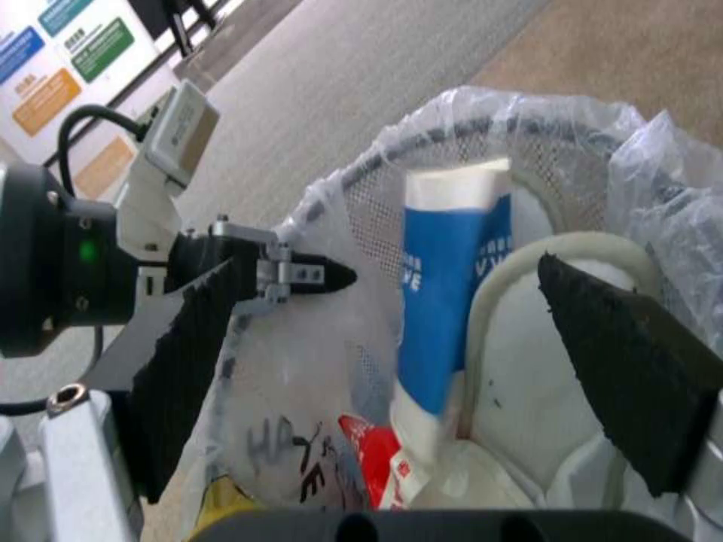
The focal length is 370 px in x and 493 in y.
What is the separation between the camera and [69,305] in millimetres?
174

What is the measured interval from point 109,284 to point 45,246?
2.8cm

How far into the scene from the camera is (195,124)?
0.196m

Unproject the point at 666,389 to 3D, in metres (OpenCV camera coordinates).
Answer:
(0.065, 0.019, 0.077)

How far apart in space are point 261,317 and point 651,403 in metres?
0.190

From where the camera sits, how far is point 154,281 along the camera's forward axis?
18.7 cm

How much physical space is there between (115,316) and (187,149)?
75 millimetres

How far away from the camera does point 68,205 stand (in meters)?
0.174

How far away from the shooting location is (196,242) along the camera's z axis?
0.200 m

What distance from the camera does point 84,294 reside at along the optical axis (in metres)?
0.176

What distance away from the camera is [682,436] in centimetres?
7.3

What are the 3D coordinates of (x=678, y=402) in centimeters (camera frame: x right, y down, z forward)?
(6.5, 2.0, 7.4)

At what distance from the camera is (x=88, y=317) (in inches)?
7.21

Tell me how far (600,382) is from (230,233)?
6.78 inches

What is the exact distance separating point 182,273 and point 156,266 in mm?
13

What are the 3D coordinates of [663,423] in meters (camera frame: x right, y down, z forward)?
(0.065, 0.025, 0.077)

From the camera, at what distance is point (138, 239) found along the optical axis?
18.5cm
